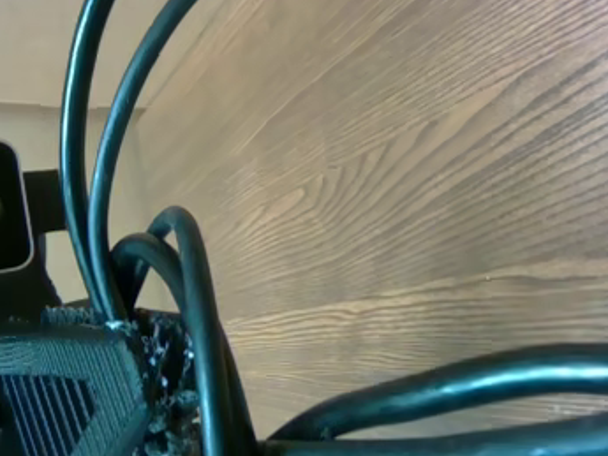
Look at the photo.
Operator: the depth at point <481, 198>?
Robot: 40.9 centimeters or so.
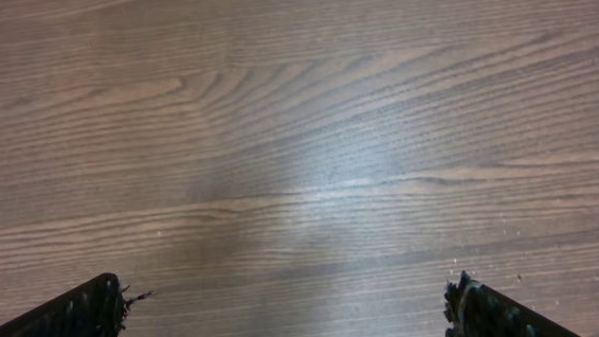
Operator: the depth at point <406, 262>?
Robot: 31.5 centimeters or so.
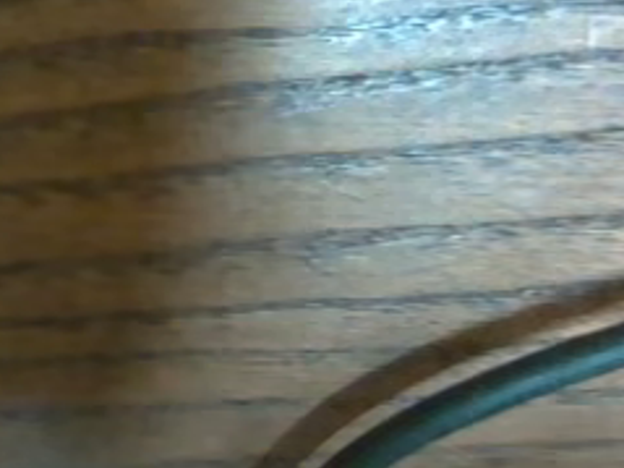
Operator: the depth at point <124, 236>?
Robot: 8.3 centimeters or so.
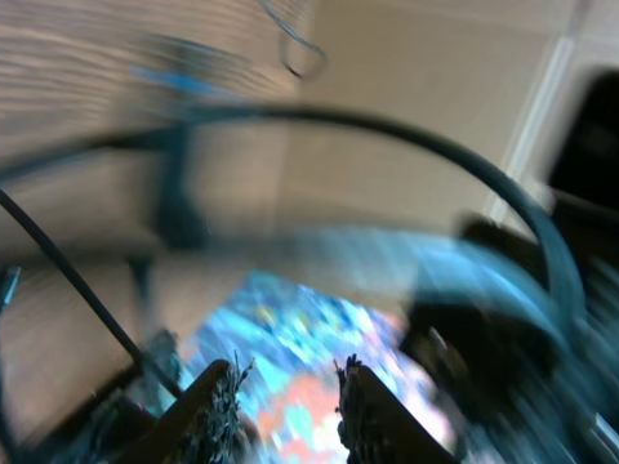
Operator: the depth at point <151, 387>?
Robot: 53.4 centimeters or so.
